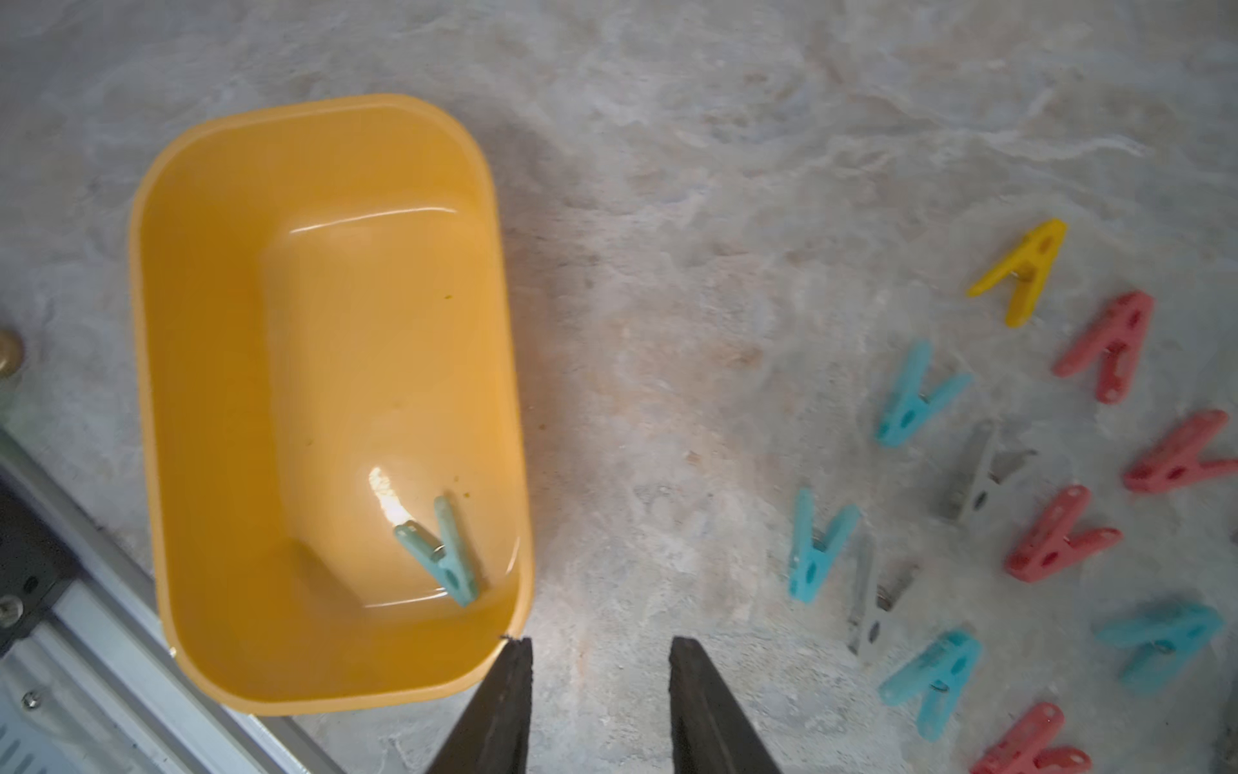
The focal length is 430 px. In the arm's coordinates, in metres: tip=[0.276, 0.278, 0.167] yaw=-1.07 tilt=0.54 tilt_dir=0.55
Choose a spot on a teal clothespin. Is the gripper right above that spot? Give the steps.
Teal clothespin: at (909, 409)
Where the gripper would land: (610, 528)
Offset right in the image ≈ 0.160 m
Offset up in the image ≈ 0.064 m
Image right, in the arm's axes = (cos(yaw), sin(yaw)) = (cos(-1.07), sin(-1.07)) = (0.480, -0.877)
Image up, in the arm's axes = (-sin(yaw), cos(yaw)) = (0.877, 0.480)
Move = offset right · image right + offset up · image up = 0.160 · (0.480, -0.877) + 0.064 · (0.877, 0.480) = (0.133, -0.110) m
Goal = tip + move = (0.276, 0.278) + (0.133, -0.110) = (0.409, 0.168) m
Length of the move = √(0.133² + (-0.110)²) = 0.173 m
Lined up (within 0.02 m)? 0.173 ≥ 0.02, so no
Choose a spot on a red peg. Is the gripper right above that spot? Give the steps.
Red peg: at (1038, 721)
Where the gripper would land: (610, 528)
Offset right in the image ≈ 0.233 m
Offset up in the image ≈ -0.091 m
Image right, in the arm's axes = (cos(yaw), sin(yaw)) = (cos(-1.07), sin(-1.07)) = (0.480, -0.877)
Image up, in the arm's axes = (-sin(yaw), cos(yaw)) = (0.877, 0.480)
Move = offset right · image right + offset up · image up = 0.233 · (0.480, -0.877) + (-0.091) · (0.877, 0.480) = (0.032, -0.248) m
Goal = tip + move = (0.276, 0.278) + (0.032, -0.248) = (0.308, 0.030) m
Length of the move = √(0.032² + (-0.248)²) = 0.250 m
Lined up (within 0.02 m)? 0.250 ≥ 0.02, so no
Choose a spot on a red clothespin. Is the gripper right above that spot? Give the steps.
Red clothespin: at (1115, 334)
Where the gripper would land: (610, 528)
Offset right in the image ≈ 0.268 m
Offset up in the image ≈ 0.103 m
Image right, in the arm's axes = (cos(yaw), sin(yaw)) = (cos(-1.07), sin(-1.07)) = (0.480, -0.877)
Image up, in the arm's axes = (-sin(yaw), cos(yaw)) = (0.877, 0.480)
Move = offset right · image right + offset up · image up = 0.268 · (0.480, -0.877) + 0.103 · (0.877, 0.480) = (0.219, -0.186) m
Goal = tip + move = (0.276, 0.278) + (0.219, -0.186) = (0.495, 0.092) m
Length of the move = √(0.219² + (-0.186)²) = 0.287 m
Lined up (within 0.02 m)? 0.287 ≥ 0.02, so no
